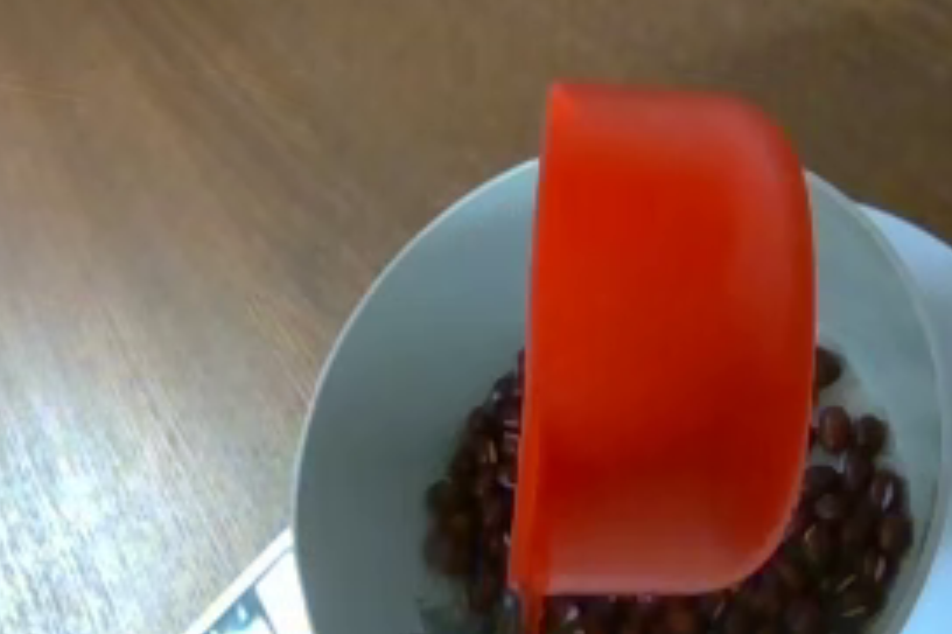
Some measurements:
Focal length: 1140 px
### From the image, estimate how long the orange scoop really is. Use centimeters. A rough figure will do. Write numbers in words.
Five centimetres.

